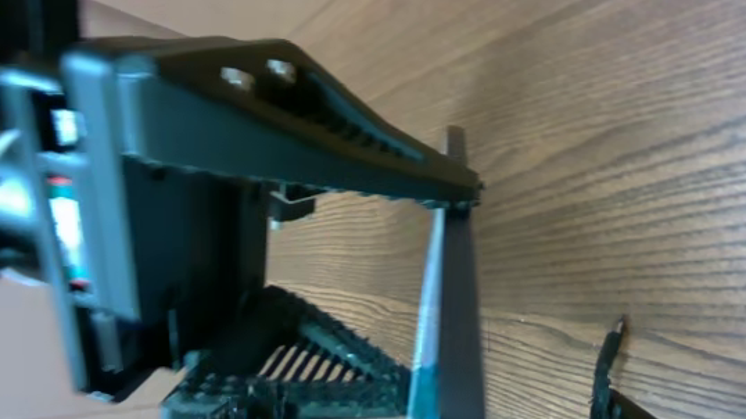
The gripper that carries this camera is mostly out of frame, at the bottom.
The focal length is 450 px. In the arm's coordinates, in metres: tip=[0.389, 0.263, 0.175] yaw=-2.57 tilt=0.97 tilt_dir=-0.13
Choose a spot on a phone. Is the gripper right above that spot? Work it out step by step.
Phone: at (447, 360)
Where the gripper would land: (723, 352)
Offset right in the image ≈ 0.017 m, ignoring height (the point only appears left of the landing spot because of the viewpoint)
Offset up in the image ≈ 0.013 m
Image right, in the arm's axes = (cos(yaw), sin(yaw)) = (cos(-2.57), sin(-2.57)) = (-0.841, -0.541)
Image up, in the arm's axes = (-sin(yaw), cos(yaw)) = (0.541, -0.841)
Move = offset right × image right + offset up × image up = 0.017 × (-0.841, -0.541) + 0.013 × (0.541, -0.841) = (-0.007, -0.020) m
New position = tip + move = (0.389, 0.263) + (-0.007, -0.020) = (0.382, 0.243) m
Distance to move = √((-0.007)² + (-0.020)²) = 0.021 m
Lined up (within 0.02 m)? 0.021 ≥ 0.02, so no
